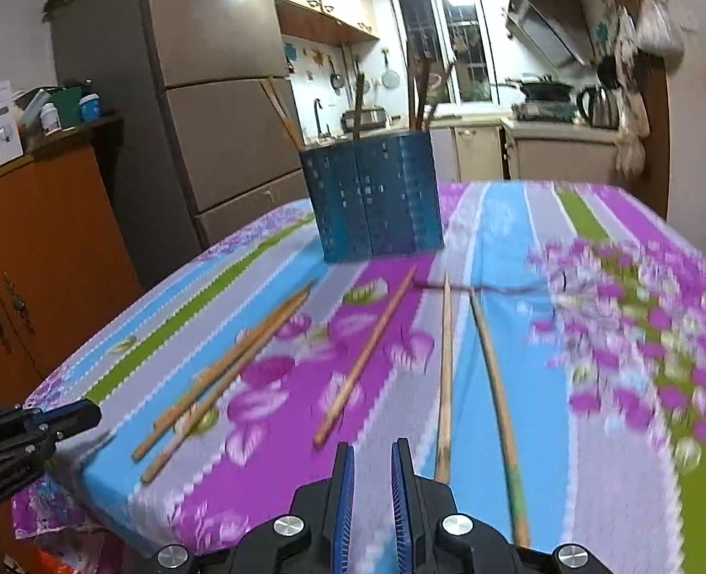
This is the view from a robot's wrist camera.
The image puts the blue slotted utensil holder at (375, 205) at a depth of 41.8 cm.
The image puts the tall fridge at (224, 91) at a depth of 95.1 cm.
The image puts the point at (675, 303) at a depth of 24.4 cm.
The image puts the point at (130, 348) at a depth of 38.6 cm.
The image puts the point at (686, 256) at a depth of 32.1 cm.
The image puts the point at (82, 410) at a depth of 21.2 cm.
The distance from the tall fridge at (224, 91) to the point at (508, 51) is 289.3 cm.
